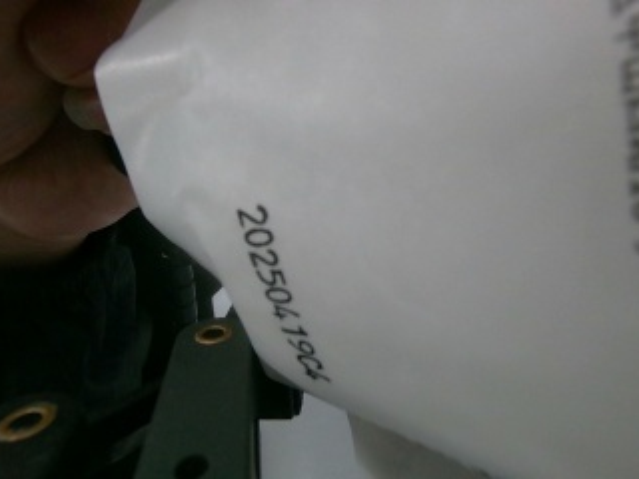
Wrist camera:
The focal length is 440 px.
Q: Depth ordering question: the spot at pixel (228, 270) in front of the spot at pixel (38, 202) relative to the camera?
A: Yes.
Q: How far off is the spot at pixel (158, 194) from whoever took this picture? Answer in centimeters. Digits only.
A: 7.4
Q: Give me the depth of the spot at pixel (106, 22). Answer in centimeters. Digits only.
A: 10.3
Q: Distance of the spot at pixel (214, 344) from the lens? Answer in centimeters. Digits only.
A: 9.3
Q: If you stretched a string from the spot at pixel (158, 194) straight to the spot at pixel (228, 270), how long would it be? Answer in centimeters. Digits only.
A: 1.7
